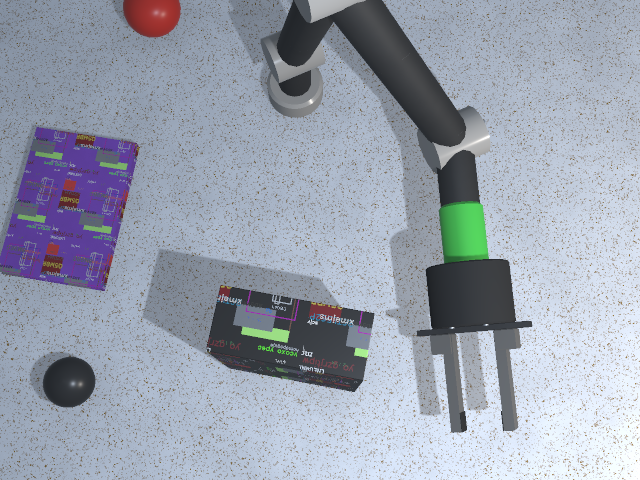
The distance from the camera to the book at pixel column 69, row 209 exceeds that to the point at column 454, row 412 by 0.17 m.
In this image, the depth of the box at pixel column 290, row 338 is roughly 0.71 m.
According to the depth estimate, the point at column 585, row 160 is 0.95 m from the camera.
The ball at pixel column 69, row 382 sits 0.83 m from the camera.
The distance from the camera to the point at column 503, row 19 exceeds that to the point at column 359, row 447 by 0.14 m.
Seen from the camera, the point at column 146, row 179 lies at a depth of 0.95 m.
